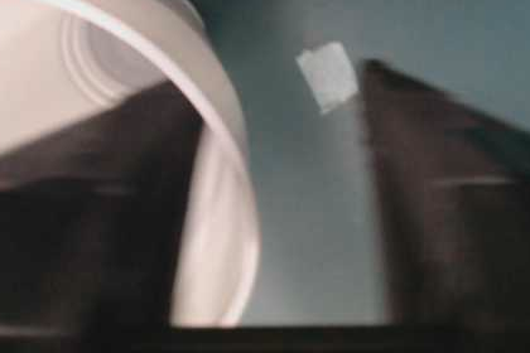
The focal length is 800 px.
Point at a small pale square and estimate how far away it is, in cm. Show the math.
Location: (327, 76)
Edge pixels: (317, 48), (344, 103)
Apparent size = √((344 - 317)² + (103 - 48)²) = 61 px
Real size ≈ 1.6 cm
Depth = focal length · real size / apparent size = 800 · 1.6 / 61 = 21.0 cm
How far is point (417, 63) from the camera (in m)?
0.20
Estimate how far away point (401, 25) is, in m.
0.19
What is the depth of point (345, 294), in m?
0.23
